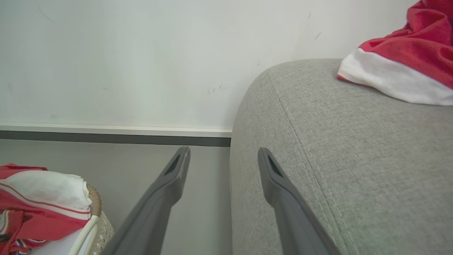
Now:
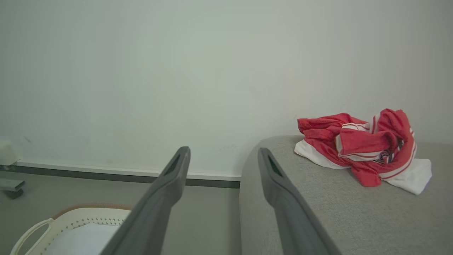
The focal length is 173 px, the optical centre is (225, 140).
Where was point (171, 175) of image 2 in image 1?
on the gripper
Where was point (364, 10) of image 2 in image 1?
out of view
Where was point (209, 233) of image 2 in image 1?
[190, 206]
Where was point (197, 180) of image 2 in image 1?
[175, 137]
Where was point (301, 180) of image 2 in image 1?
[375, 131]
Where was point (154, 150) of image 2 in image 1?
[106, 94]
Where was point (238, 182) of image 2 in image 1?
[228, 139]
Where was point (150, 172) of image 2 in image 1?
[110, 128]
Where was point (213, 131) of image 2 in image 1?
[190, 62]
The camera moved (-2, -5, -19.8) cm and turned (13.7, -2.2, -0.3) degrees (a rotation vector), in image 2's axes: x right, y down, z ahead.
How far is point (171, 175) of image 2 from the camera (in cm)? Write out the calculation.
Same point in image 1: it moves with the camera, so can't triangulate
Depth ≈ 8.5 cm
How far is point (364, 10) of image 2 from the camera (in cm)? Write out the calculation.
Same point in image 1: out of view, so can't triangulate
Depth ≈ 45.0 cm
